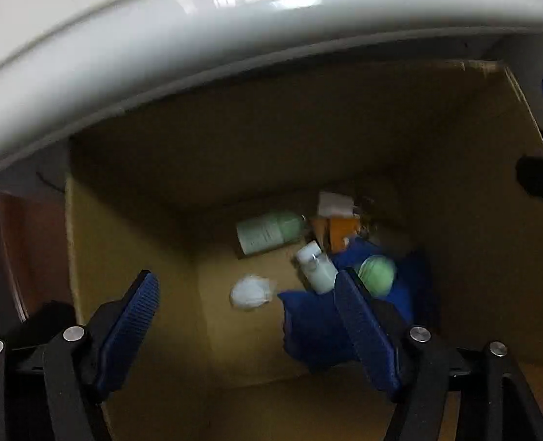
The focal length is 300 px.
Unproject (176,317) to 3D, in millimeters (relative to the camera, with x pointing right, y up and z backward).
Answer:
(-106, -111, -315)

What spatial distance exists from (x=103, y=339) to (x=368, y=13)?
18.0 cm

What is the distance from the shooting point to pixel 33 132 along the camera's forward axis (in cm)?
11.0

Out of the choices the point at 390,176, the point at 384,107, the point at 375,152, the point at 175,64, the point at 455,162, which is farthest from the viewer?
the point at 390,176

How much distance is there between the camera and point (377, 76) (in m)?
0.18

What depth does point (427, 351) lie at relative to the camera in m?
0.07

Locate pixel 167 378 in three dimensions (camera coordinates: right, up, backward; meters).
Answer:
(-0.098, -0.157, -0.252)

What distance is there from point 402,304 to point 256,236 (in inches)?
8.90

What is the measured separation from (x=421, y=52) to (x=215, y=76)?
147 mm

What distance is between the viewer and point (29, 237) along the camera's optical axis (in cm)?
47.9

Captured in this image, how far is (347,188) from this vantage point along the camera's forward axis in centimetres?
44.2

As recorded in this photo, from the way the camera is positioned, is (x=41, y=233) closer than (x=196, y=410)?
No

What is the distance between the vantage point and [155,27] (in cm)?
11.5

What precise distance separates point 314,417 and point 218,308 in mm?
205

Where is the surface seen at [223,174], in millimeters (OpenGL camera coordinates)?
(-49, 47, -304)

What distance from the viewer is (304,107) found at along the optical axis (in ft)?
0.67

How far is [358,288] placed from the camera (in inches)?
4.11

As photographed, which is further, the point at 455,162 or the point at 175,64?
the point at 455,162

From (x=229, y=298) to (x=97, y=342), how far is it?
0.36m

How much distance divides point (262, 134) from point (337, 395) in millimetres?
325

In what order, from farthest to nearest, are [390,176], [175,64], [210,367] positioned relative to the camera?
1. [390,176]
2. [210,367]
3. [175,64]

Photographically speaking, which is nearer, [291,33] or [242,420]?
[291,33]

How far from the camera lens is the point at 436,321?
0.38m
